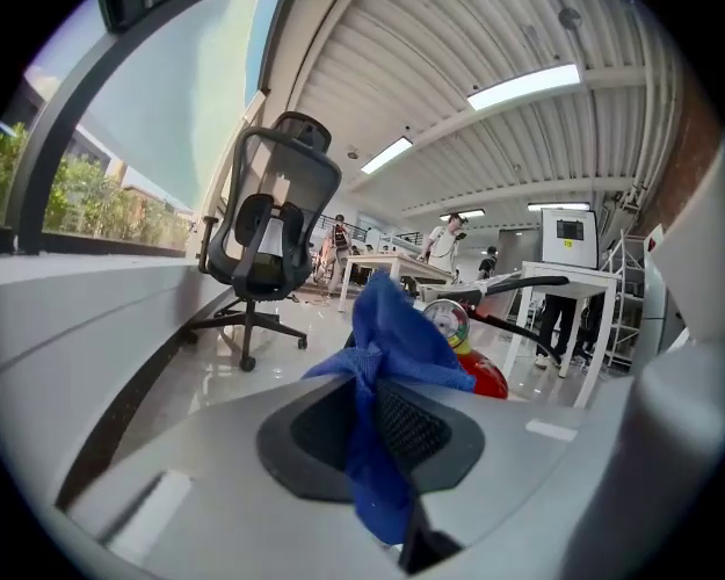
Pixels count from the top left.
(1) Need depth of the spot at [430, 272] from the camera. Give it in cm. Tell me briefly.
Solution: Looks like 179 cm.
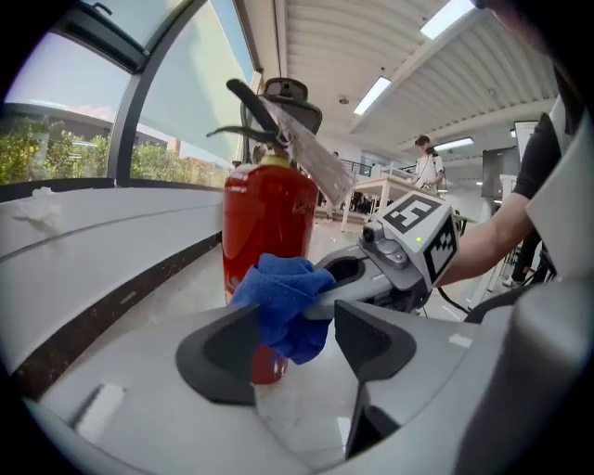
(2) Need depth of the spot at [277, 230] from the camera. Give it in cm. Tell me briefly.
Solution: Looks like 15 cm.
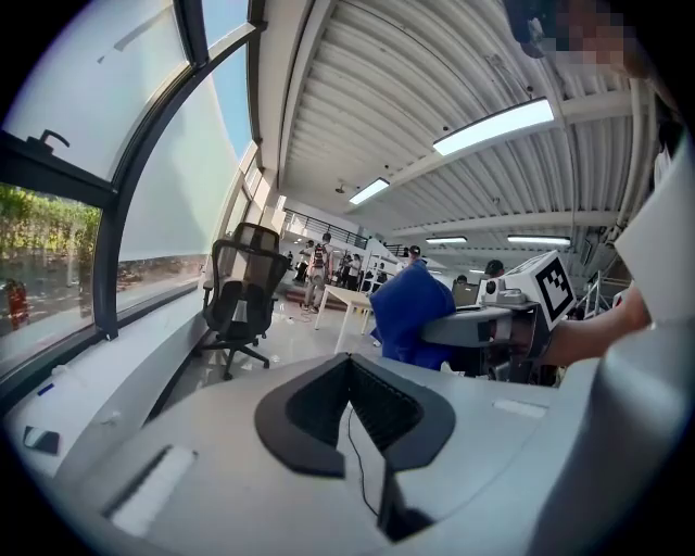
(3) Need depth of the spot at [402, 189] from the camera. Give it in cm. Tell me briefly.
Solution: Looks like 287 cm.
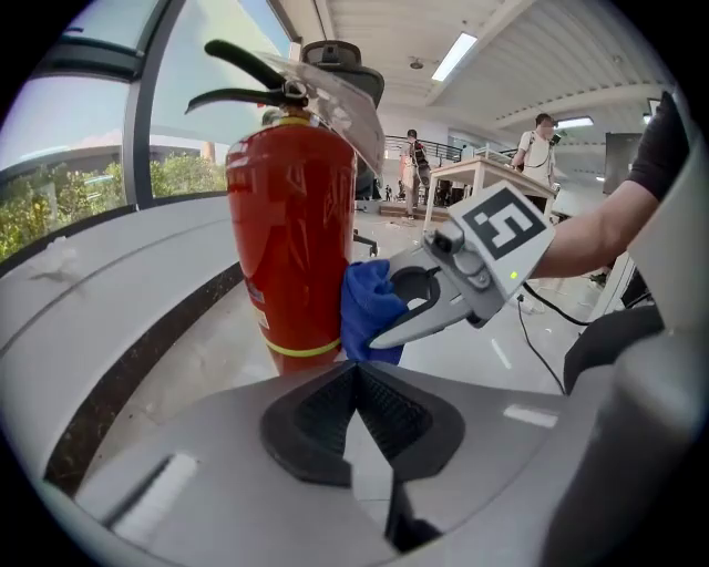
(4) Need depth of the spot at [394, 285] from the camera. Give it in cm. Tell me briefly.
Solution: Looks like 18 cm.
